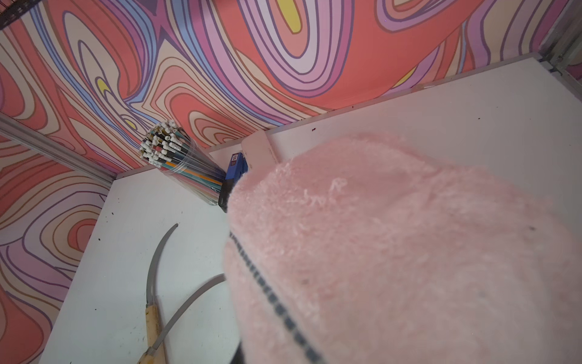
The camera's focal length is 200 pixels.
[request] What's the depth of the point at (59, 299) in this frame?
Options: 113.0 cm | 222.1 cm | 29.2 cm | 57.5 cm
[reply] 57.5 cm
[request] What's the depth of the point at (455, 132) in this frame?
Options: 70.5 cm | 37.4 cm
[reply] 37.4 cm
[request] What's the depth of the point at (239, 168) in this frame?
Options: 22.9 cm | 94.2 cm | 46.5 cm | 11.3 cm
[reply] 46.5 cm
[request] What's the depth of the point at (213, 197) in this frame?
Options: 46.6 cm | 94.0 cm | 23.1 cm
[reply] 46.6 cm
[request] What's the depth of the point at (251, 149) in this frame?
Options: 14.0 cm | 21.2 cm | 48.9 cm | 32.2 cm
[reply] 48.9 cm
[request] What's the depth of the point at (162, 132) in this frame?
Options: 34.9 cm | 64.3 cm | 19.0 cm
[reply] 34.9 cm
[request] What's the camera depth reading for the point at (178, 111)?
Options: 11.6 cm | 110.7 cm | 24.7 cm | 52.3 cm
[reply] 52.3 cm
